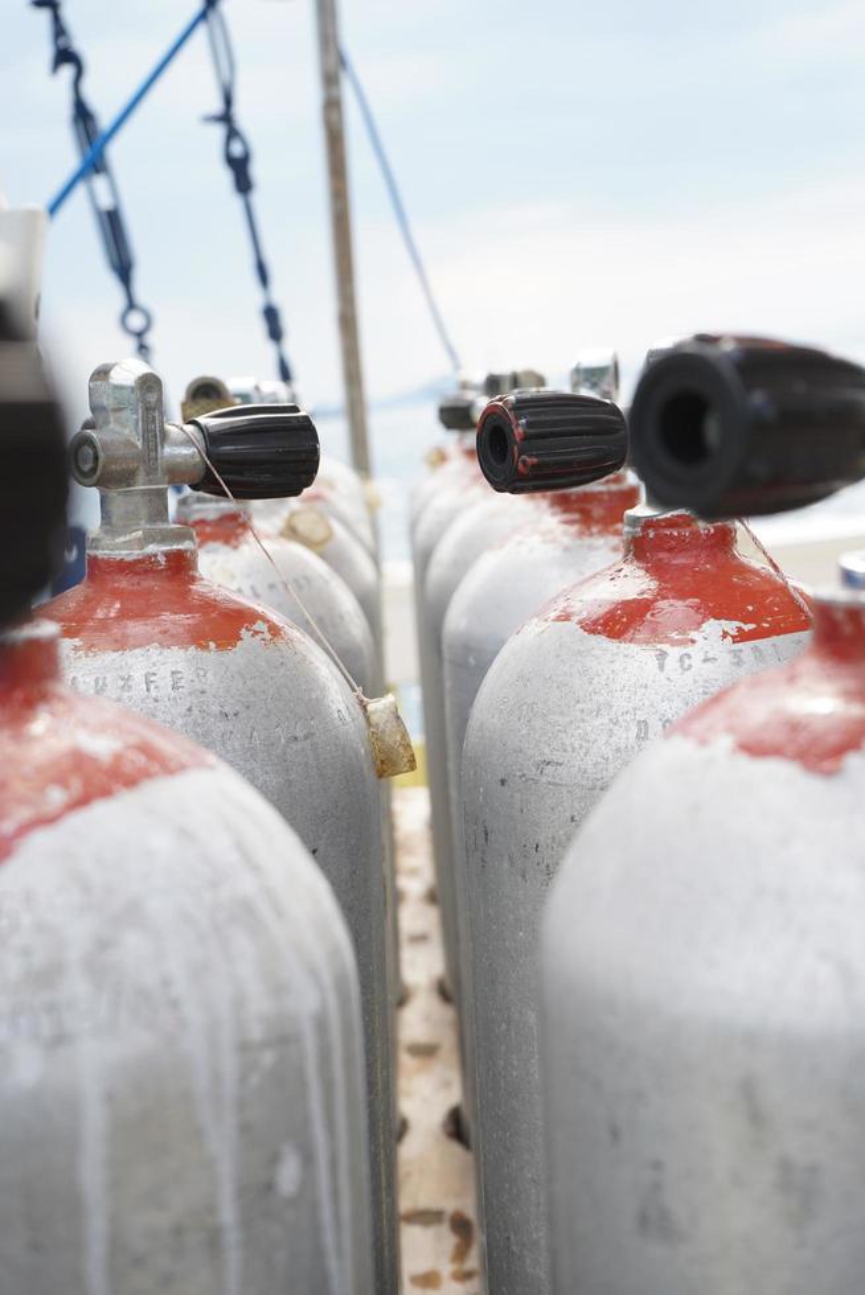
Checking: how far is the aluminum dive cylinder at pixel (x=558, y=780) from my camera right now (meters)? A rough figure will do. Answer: roughly 0.93 meters
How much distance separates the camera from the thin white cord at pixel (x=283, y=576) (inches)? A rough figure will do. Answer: roughly 42 inches
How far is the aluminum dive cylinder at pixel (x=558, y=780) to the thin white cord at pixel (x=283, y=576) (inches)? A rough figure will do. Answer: roughly 8 inches
